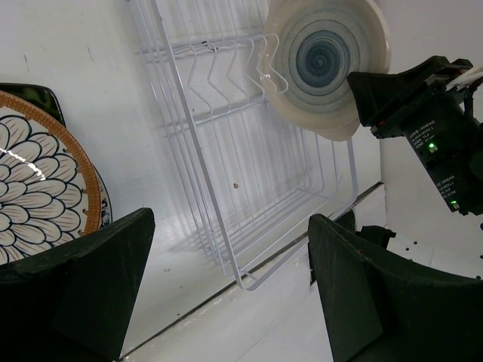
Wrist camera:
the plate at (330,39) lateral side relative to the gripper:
Right
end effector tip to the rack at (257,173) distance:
38.8 cm
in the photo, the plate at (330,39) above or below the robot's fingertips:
Above
